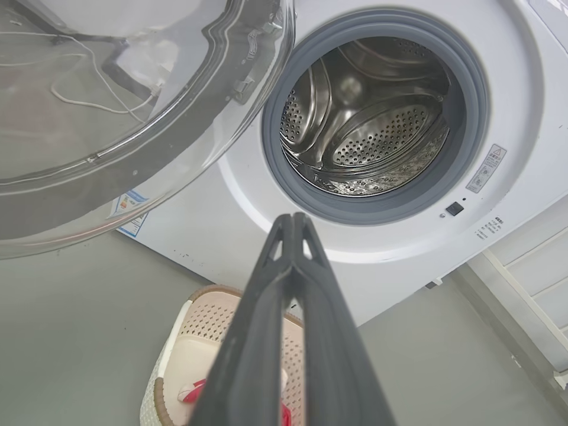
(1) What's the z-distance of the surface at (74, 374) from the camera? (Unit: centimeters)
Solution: About 44.8 cm
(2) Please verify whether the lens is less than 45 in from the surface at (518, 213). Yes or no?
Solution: Yes
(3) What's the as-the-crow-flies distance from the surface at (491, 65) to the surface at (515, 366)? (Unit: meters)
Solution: About 1.667 m
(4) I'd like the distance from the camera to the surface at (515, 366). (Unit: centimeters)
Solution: About 138.2 cm
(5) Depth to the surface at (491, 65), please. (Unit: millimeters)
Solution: About 369 mm
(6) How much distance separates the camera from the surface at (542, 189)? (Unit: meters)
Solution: About 0.437 m
